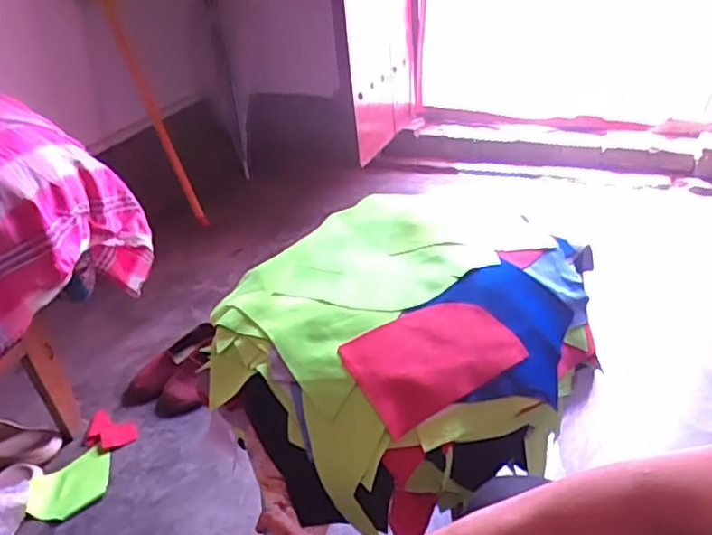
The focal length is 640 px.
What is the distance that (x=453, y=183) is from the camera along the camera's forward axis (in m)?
2.141

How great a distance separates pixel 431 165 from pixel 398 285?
162.8 centimetres

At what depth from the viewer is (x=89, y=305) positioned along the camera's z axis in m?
1.556

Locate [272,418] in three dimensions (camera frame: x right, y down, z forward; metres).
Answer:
(-0.071, 0.129, 0.549)

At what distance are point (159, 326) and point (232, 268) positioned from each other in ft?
0.863

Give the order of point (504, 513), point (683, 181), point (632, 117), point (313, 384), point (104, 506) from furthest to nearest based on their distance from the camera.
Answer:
1. point (632, 117)
2. point (683, 181)
3. point (104, 506)
4. point (313, 384)
5. point (504, 513)

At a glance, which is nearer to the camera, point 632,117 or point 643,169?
point 643,169

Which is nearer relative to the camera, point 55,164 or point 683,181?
point 55,164

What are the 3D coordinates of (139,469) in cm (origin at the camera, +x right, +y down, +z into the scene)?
(-37.0, 34.5, 110.3)

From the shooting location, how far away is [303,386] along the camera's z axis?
54.3cm

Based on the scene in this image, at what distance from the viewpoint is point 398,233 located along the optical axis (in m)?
0.685

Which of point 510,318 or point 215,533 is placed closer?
point 510,318

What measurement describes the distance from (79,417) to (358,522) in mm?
818

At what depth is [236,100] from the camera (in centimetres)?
206.3

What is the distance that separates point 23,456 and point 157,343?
0.365 m

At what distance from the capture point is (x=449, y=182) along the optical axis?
213.4cm

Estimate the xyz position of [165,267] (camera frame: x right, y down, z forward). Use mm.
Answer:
(-528, 1, 1788)

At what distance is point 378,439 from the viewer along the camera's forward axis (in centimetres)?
51.3

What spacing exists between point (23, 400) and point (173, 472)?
0.436 meters

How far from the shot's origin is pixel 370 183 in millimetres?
2174

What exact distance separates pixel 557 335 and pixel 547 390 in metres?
0.067

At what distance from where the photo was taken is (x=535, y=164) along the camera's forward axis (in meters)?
2.121

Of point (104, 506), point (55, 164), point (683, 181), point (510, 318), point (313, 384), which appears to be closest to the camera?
point (313, 384)
